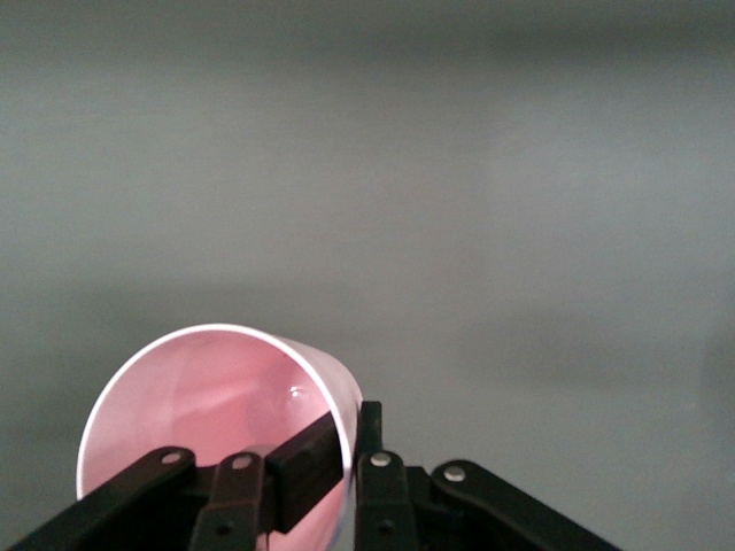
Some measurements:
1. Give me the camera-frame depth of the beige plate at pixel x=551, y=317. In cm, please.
Not in view.
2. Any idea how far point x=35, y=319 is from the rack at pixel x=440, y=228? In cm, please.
Can't see any rack.
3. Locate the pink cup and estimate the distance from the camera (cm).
x=207, y=390, 21.1 centimeters
